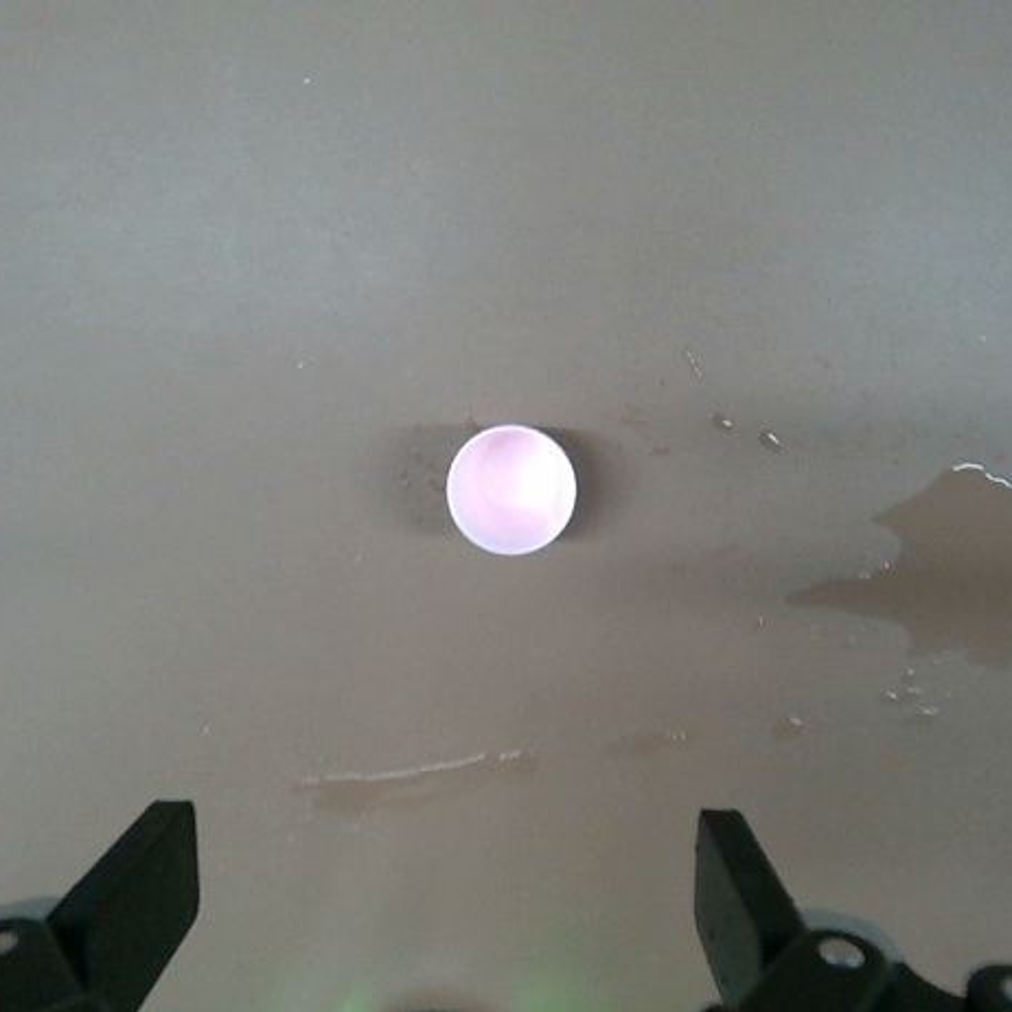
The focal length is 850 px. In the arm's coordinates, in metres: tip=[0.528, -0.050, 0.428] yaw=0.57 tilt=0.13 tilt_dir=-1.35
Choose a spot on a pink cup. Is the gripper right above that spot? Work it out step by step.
Pink cup: pixel (511, 483)
Going straight down, the gripper lands at: (514, 495)
Offset right in the image ~ -0.002 m
Offset up in the image ~ 0.008 m
Image right, in the arm's axes = (cos(yaw), sin(yaw)) = (cos(0.57), sin(0.57)) = (0.842, 0.540)
Image up, in the arm's axes = (-sin(yaw), cos(yaw)) = (-0.540, 0.842)
Move = offset right * image right + offset up * image up = -0.002 * (0.842, 0.540) + 0.008 * (-0.540, 0.842) = (-0.006, 0.006) m
Goal = tip + move = (0.528, -0.050) + (-0.006, 0.006) = (0.522, -0.044) m
Length of the move = sqrt((-0.006)**2 + 0.006**2) = 0.008 m
Lined up (within 0.02 m)? 0.008 < 0.02, so yes
